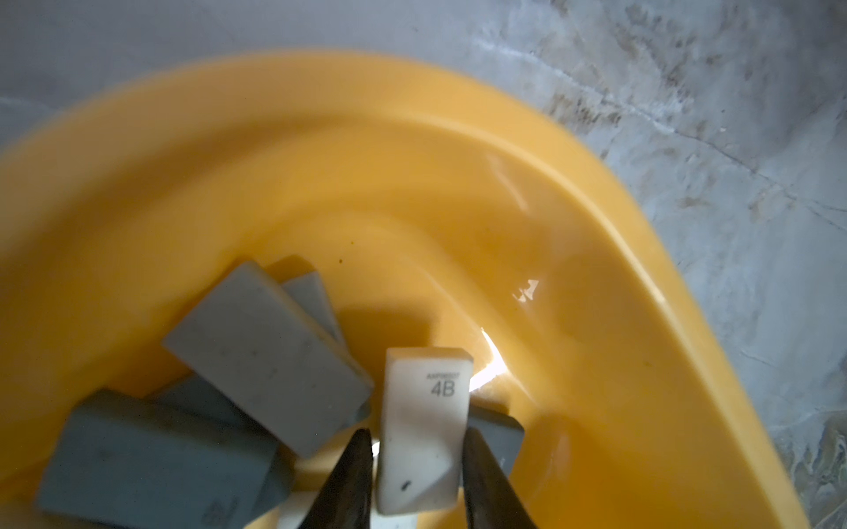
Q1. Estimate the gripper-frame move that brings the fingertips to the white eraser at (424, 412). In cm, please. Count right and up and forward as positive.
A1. (0.1, 1.8, -0.4)

